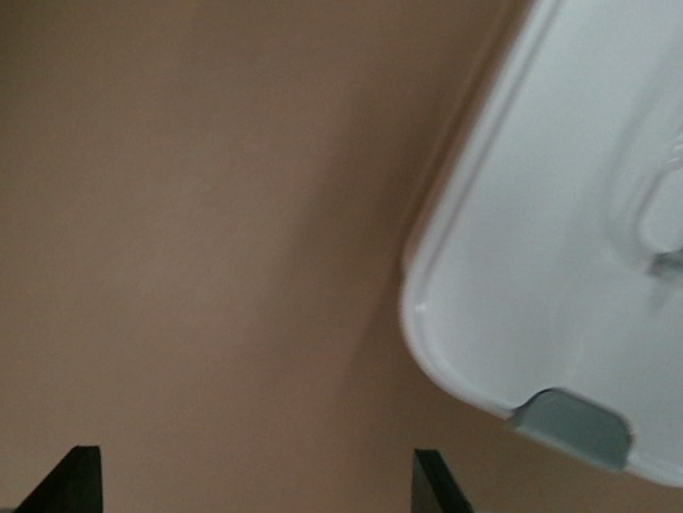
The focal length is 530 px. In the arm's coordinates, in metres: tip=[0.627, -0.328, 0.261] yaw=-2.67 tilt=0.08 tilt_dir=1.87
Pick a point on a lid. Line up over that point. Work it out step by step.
Lid: at (565, 289)
Where the gripper would land: (284, 283)
Error right in the picture ≈ 0.152 m
Error up in the picture ≈ 0.027 m
Picture right, in the arm's axes = (cos(yaw), sin(yaw)) = (cos(-2.67), sin(-2.67)) = (-0.891, -0.454)
Picture up, in the arm's axes = (-sin(yaw), cos(yaw)) = (0.454, -0.891)
Move = error right * picture right + error up * picture up = 0.152 * (-0.891, -0.454) + 0.027 * (0.454, -0.891) = (-0.123, -0.093) m
Goal = tip + move = (0.627, -0.328) + (-0.123, -0.093) = (0.504, -0.421) m
Distance to move = sqrt((-0.123)^2 + (-0.093)^2) = 0.154 m
Lined up already (within 0.02 m)? 0.154 >= 0.02, so no
